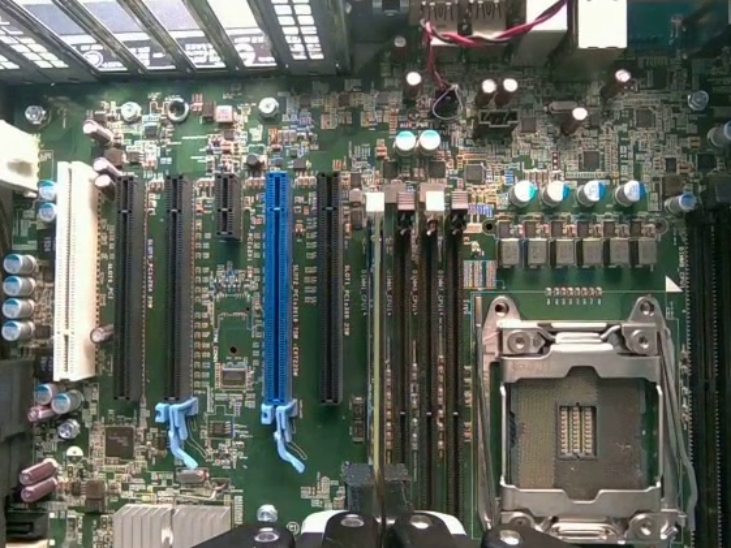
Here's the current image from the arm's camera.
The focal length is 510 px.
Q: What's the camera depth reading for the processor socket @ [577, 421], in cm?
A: About 20.0 centimetres.
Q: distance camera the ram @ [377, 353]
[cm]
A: About 20.0 centimetres.
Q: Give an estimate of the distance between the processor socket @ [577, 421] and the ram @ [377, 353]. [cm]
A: About 8.2 centimetres.
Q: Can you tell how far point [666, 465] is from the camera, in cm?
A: About 19.8 centimetres.
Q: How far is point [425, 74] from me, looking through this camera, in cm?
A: About 21.1 centimetres.
